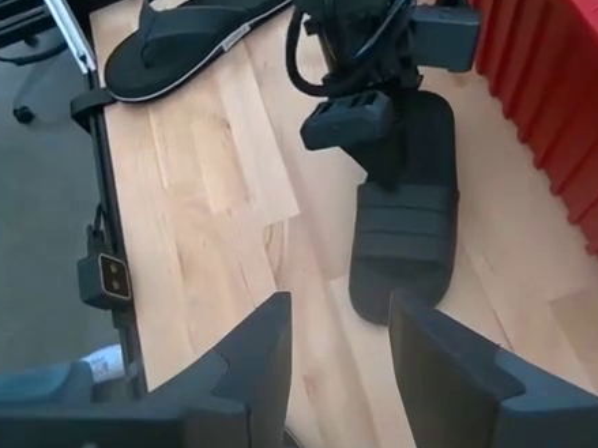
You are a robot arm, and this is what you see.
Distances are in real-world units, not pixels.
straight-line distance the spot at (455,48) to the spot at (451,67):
0.013 m
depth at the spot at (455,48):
0.292 m
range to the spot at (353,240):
0.403 m
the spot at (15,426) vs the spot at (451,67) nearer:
the spot at (15,426)
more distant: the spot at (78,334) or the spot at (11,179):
the spot at (11,179)
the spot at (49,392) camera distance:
1.064 m
